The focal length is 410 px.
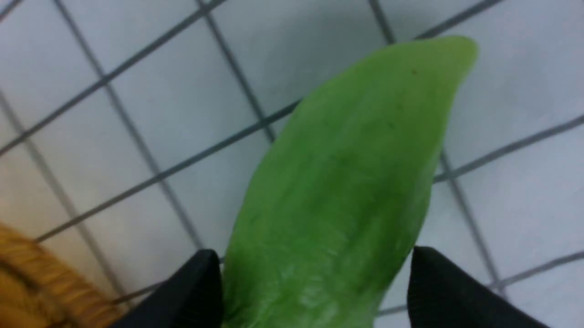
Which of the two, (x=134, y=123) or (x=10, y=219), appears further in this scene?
(x=10, y=219)

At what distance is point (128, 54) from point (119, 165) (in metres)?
0.044

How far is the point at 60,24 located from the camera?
0.151 meters

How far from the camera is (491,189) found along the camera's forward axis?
0.132m

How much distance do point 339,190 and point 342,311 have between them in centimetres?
2.8

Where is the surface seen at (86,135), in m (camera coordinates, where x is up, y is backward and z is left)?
(0.014, -0.163, 0.084)

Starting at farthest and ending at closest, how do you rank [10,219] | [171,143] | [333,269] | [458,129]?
[10,219] > [171,143] > [458,129] > [333,269]

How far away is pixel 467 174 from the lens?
0.133 meters

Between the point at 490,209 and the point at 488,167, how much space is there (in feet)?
0.048

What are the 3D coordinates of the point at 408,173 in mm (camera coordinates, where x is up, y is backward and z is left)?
(0, -96, -25)

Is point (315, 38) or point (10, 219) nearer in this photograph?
point (315, 38)

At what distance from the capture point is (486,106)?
0.125 meters

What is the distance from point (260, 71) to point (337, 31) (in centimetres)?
2.9

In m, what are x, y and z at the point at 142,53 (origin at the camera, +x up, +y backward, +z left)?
(0.042, -0.146, 0.056)

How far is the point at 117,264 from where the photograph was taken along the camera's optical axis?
0.596ft

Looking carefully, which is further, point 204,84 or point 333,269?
point 204,84

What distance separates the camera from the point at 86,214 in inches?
6.96

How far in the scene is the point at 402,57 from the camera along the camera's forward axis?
3.88 inches

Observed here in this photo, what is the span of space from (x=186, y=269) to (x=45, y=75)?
109 mm

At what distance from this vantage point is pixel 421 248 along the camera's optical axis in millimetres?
112

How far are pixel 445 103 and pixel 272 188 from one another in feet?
0.154

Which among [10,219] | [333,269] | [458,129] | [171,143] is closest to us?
[333,269]

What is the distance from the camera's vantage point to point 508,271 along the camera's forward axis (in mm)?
140
